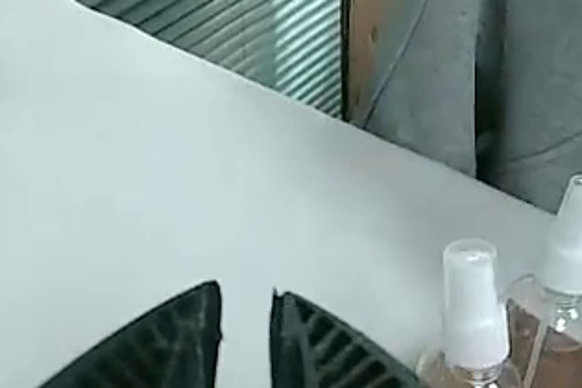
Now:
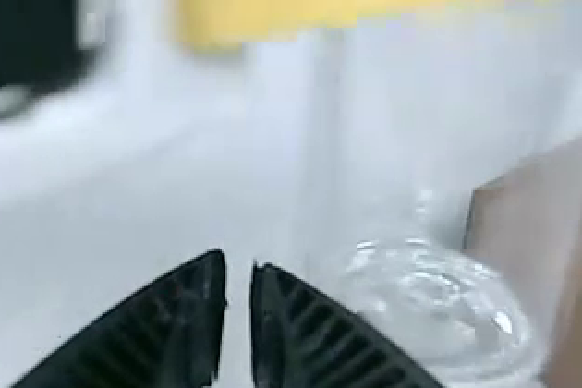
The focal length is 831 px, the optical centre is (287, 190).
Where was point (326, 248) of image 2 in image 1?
out of view
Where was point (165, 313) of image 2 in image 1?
on the gripper
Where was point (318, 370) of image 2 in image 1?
on the gripper
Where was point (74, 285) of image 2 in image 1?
out of view
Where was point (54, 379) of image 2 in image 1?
on the gripper
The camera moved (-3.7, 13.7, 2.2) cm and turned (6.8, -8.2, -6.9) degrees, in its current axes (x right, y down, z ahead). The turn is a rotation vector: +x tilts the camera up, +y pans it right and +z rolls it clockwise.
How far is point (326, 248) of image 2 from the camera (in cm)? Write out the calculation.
Same point in image 1: out of view, so can't triangulate
Depth by eye ≈ 35.5 cm
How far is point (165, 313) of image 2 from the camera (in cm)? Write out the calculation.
Same point in image 1: it moves with the camera, so can't triangulate
Depth by eye ≈ 11.8 cm
